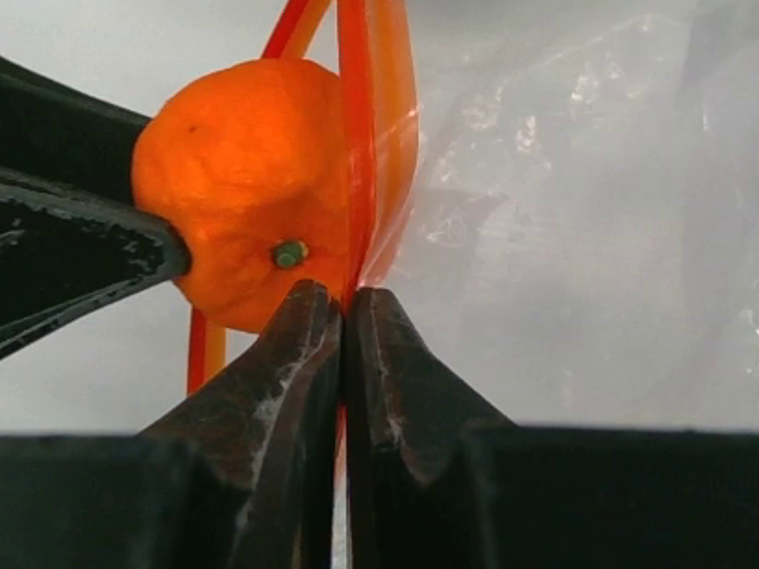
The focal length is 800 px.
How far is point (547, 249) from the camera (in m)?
0.379
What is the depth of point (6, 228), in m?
0.181
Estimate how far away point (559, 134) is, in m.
0.388
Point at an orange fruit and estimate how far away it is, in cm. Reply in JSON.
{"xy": [239, 151], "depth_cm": 18.7}
